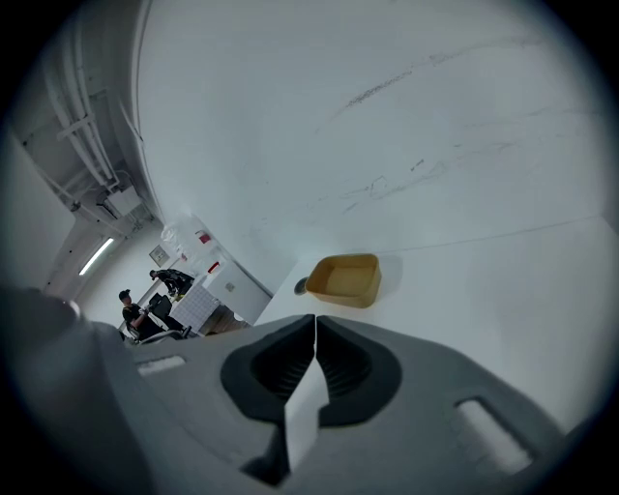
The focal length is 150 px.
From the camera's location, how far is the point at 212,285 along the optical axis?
3.087 ft

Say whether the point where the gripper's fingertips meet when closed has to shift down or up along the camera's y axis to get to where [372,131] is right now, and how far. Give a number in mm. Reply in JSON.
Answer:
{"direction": "up", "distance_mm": 241}

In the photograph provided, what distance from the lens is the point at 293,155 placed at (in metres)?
0.291

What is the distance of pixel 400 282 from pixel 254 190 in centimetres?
46.5

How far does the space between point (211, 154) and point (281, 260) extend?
511mm

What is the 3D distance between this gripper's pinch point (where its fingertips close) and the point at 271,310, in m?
0.383

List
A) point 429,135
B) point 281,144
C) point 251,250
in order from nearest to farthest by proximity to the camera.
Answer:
point 429,135 < point 281,144 < point 251,250

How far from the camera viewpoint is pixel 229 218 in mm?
644

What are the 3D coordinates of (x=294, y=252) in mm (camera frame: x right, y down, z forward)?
(-62, 28, 559)

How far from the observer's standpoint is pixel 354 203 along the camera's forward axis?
0.999 feet

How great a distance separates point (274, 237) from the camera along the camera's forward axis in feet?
1.828

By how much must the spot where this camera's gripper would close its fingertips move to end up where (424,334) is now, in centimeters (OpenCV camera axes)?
(17.8, 8.1, 6.1)

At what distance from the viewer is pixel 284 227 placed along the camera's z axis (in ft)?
1.580

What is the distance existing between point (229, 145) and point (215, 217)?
0.512 meters

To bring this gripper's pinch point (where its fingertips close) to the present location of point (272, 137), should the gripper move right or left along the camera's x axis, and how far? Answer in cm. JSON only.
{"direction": "left", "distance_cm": 7.9}

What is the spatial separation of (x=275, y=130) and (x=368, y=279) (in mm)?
392

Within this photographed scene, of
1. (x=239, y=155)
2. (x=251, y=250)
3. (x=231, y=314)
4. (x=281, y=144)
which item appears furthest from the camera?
(x=231, y=314)

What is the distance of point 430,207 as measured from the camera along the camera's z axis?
224 mm

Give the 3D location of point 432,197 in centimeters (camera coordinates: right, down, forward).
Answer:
(22.0, -8.6, 21.2)

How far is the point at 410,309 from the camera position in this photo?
0.689 feet

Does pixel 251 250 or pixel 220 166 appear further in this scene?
pixel 251 250

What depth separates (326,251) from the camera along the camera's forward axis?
46.1 cm

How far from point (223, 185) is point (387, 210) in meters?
0.560

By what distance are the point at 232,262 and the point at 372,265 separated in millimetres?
1074

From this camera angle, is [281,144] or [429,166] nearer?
[429,166]

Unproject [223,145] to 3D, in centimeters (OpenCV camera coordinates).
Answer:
(-26.3, -30.4, 35.5)

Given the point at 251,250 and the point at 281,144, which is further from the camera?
the point at 251,250
